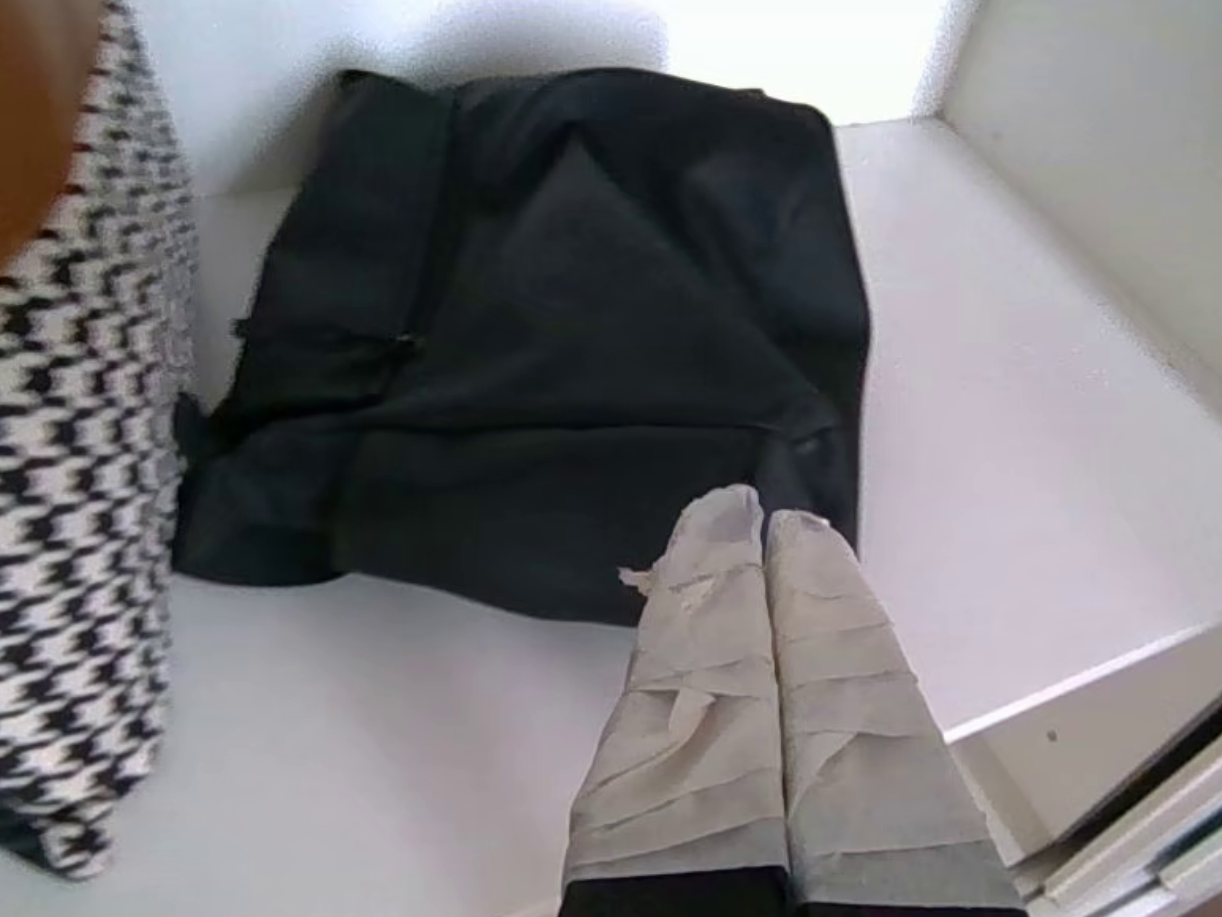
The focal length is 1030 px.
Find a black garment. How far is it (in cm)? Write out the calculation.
Position in the image: (560, 326)
Endpoints: (252, 307), (862, 373)
Span in pixels = √((862 − 252)² + (373 − 307)²) = 614 px
Physical span ≈ 30.9 cm
Depth = focal length × physical span ÷ span in pixels = 1030 × 30.9 ÷ 614 = 51.8 cm
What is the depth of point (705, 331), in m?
0.495
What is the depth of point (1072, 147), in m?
0.726
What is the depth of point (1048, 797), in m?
0.944
